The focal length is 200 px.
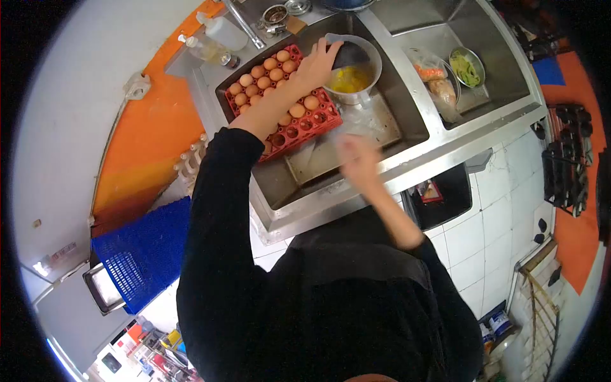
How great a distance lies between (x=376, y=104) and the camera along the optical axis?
695mm

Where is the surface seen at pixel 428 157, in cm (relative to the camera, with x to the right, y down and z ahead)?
(31.0, -10.5, 45.3)

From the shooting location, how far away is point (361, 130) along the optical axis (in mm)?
750

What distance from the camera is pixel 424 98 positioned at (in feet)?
1.319

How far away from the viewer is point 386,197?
397 mm

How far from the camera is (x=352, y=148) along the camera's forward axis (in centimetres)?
78.1

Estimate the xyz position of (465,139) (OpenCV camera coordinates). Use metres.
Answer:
(0.437, -0.165, 0.418)

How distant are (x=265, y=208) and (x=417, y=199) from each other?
844mm

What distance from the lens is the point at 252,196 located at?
1.866ft

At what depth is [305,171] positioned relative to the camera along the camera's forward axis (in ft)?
2.674

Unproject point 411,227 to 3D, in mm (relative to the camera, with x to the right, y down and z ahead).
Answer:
(199, 63, 358)

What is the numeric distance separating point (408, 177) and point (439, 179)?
70.0cm

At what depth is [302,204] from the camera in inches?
21.83

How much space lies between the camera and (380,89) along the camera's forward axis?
2.163ft
